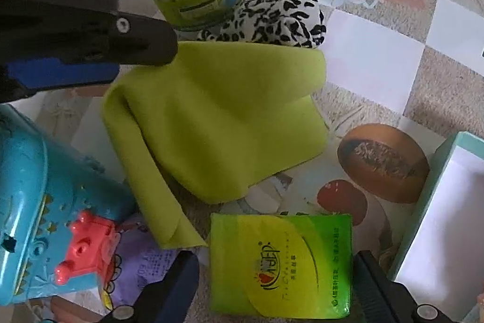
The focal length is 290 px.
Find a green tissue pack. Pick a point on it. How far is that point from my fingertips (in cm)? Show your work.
Where the fingertips would meet: pixel (275, 257), depth: about 12.9 cm
Green tissue pack: pixel (272, 266), depth: about 11.3 cm
Ahead = object depth - fingertip depth = 11.3 - 12.9 = -1.6 cm
Right of the fingertips: about -0.1 cm
Down from the fingertips: about -0.1 cm
Distance = sqrt(ahead^2 + right^2 + down^2) = sqrt((-1.6)^2 + (-0.1)^2 + (-0.1)^2) = 1.6 cm
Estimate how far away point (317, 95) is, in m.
0.16
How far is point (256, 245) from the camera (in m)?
0.12
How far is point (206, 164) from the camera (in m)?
0.13
